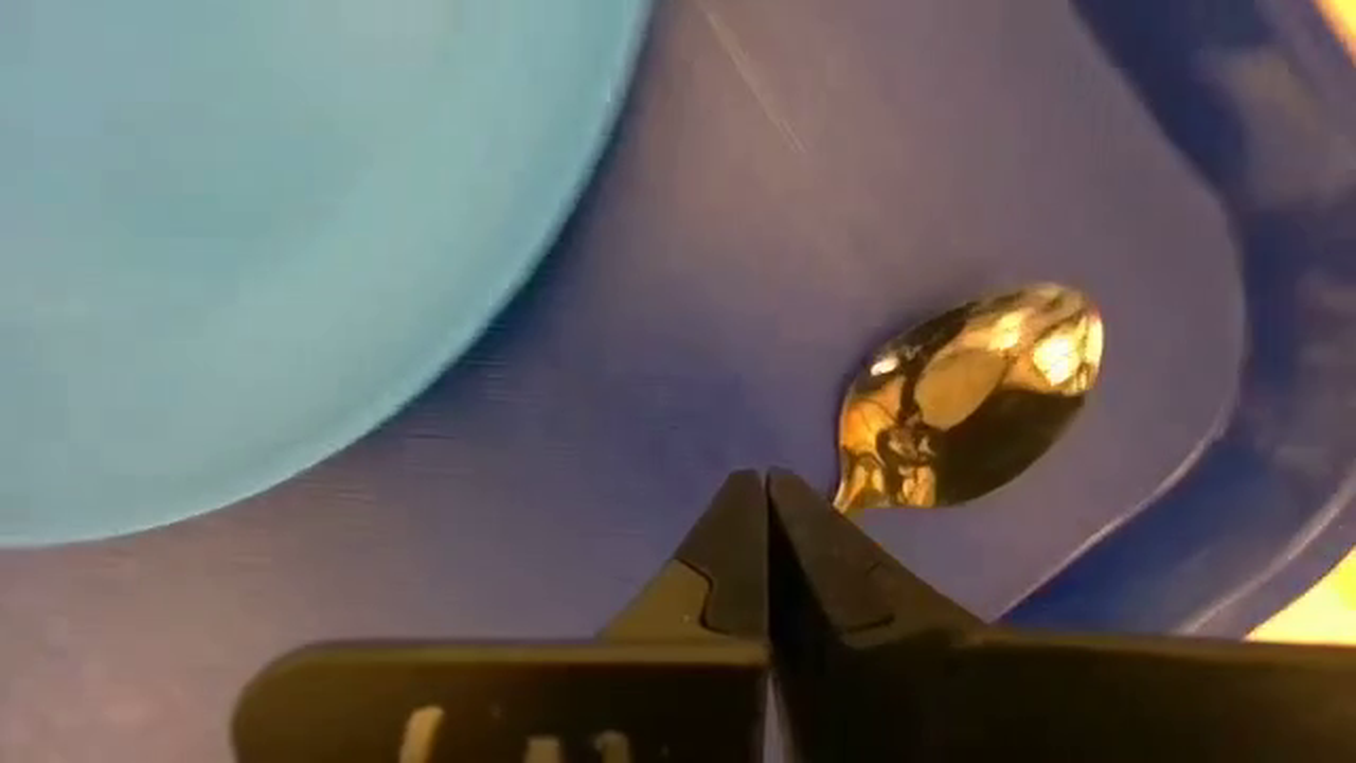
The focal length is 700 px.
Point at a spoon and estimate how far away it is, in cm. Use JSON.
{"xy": [962, 401], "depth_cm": 12.8}
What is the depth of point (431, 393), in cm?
14.8
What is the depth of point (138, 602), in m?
0.155
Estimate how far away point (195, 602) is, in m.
0.154
